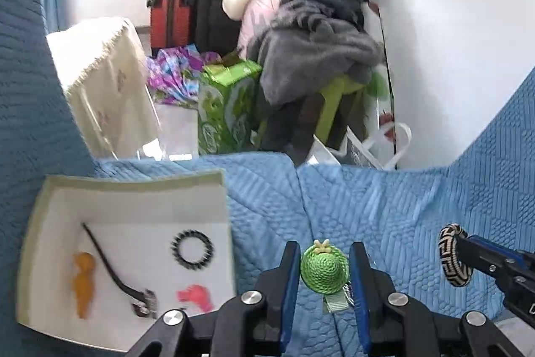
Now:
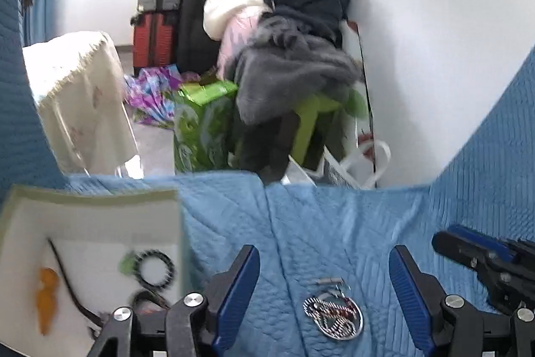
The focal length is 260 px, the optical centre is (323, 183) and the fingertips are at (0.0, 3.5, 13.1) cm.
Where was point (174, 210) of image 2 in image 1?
[218, 194]
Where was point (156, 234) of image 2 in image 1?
[196, 215]
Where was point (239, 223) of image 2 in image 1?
[273, 202]
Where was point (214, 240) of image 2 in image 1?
[250, 217]
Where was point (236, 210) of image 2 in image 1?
[269, 189]
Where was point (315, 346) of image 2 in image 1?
[344, 316]
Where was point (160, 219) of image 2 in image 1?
[202, 202]
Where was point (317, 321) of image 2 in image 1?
[345, 292]
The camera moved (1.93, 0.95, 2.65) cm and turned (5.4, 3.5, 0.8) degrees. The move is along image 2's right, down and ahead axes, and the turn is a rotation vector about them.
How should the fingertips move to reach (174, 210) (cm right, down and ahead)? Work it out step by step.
Same point in image 1: (218, 194)
Lens distortion: too large to triangulate
Depth by eye ≈ 22.8 cm
Right of the camera ≈ -14.8 cm
Down from the camera ≈ 2.7 cm
From the fingertips = (right, down, depth) - fingertips = (-14.8, 2.7, 22.8) - (0.0, 3.5, 13.1) = (-14.8, -0.8, 9.7) cm
Between the fingers? no
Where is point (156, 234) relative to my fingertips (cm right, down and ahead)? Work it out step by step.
Same point in image 1: (196, 215)
Lens distortion: too large to triangulate
Depth by eye ≈ 25.0 cm
Right of the camera ≈ -19.2 cm
Down from the camera ≈ 5.9 cm
From the fingertips = (right, down, depth) - fingertips = (-19.2, 5.9, 25.0) - (0.0, 3.5, 13.1) = (-19.2, 2.4, 11.9) cm
Between the fingers? no
